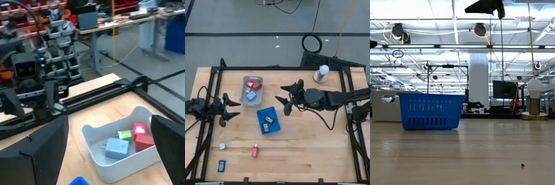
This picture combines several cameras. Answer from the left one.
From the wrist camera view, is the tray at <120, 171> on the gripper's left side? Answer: No
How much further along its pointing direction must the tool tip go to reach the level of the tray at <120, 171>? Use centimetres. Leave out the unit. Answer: 17.9
